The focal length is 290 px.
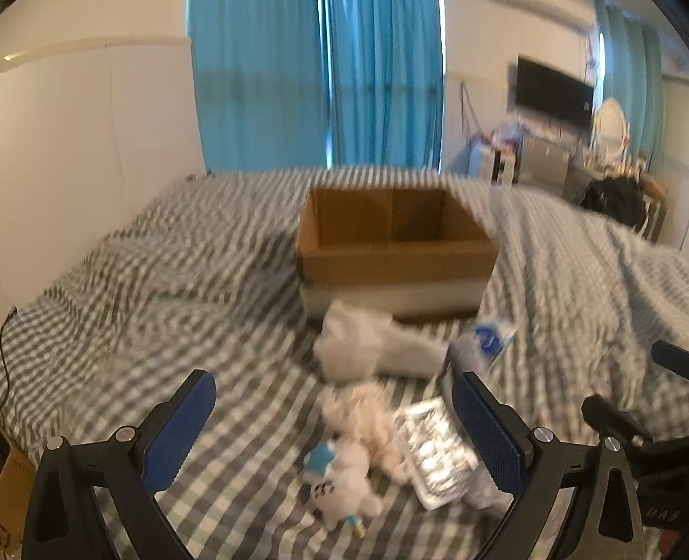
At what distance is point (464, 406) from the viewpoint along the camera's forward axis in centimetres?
9.3

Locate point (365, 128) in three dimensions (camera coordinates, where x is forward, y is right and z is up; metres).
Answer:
(2.072, 0.178, 1.204)

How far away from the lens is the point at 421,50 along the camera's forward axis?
1.618 meters

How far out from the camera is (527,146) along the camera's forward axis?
1456 millimetres

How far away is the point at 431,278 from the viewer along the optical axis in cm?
27.9

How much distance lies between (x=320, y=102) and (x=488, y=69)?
1.303 meters

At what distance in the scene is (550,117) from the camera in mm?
1503

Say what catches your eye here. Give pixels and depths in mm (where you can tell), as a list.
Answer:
- grey-striped bedding [156, 298]: 323 mm
- black bag [617, 200]
- TV [551, 91]
- blue-labelled bottle [485, 341]: 270 mm
- cream fluffy toy [363, 416]: 195 mm
- shiny packet [434, 453]: 191 mm

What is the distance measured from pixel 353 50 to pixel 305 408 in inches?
93.87

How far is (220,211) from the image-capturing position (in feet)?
1.826

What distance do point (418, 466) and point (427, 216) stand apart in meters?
0.349

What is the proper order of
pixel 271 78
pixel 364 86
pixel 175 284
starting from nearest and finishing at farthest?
pixel 175 284 < pixel 271 78 < pixel 364 86

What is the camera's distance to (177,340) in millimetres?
247

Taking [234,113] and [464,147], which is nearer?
[234,113]

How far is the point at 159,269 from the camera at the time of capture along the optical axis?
1.219ft

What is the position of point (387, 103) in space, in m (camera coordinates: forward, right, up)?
(1.936, 0.342, 1.375)

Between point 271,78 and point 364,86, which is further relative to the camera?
point 364,86

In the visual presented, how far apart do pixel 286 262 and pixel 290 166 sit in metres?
1.294
